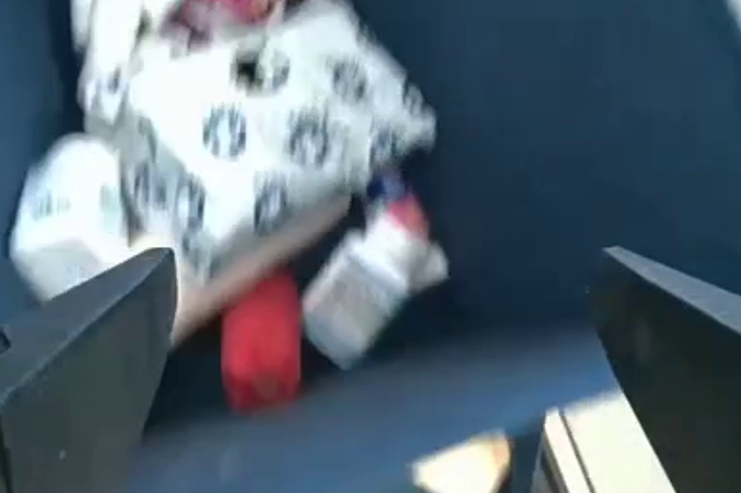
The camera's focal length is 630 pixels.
Give the horizontal offset in the image from the fingertips to the white wipes packet at [248, 121]. Roughly is fine. Say it as you would aloud.
Answer: left six centimetres
From this vantage point, how far off is the white wipes packet at [248, 121]? Roughly is fine. Say it as you would aloud.
Answer: thirty-five centimetres
